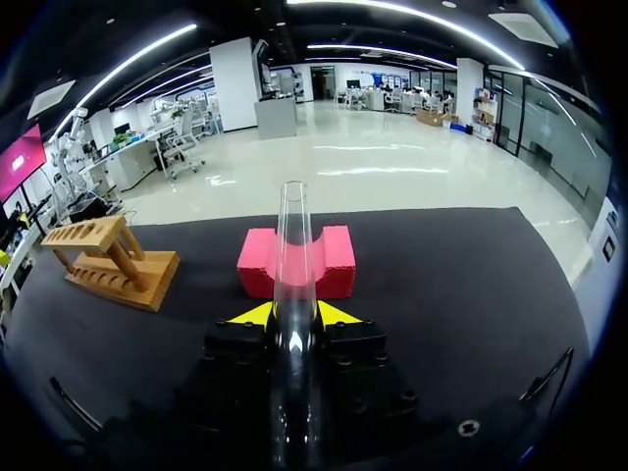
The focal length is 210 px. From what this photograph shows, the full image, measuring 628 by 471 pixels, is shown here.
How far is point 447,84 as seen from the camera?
3.738m

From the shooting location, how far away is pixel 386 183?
2013 millimetres

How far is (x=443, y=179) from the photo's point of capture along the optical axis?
2048 mm

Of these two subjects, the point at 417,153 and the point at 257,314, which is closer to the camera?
the point at 257,314

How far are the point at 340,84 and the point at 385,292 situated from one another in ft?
21.643

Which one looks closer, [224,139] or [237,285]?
[237,285]

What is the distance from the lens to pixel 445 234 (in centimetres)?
19.4

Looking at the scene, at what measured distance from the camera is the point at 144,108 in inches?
155.80

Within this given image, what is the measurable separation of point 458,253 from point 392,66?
23.523ft

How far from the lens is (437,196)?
1761mm

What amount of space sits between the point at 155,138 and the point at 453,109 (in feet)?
23.102

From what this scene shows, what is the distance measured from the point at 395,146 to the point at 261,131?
7.592 feet

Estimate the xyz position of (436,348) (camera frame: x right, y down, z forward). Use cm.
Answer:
(9.5, 8.5, 10.4)

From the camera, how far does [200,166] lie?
285.0 cm

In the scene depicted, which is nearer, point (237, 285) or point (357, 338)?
point (357, 338)

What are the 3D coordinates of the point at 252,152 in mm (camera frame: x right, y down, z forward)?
(-748, -1174, 3011)

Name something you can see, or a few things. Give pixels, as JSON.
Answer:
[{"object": "test tube", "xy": [292, 245]}]

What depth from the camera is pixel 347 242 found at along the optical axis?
14.3cm
